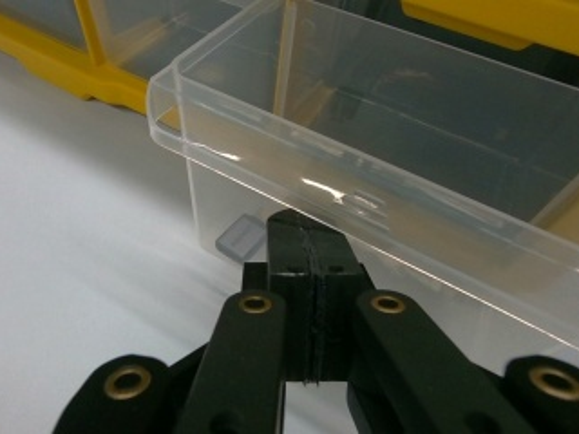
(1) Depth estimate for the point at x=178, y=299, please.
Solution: I'd say 16.9 cm.
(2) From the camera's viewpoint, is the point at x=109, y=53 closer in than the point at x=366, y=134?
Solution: no
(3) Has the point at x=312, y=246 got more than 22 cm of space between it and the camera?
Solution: no
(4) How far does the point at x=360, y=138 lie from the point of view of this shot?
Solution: Its depth is about 17.5 cm.
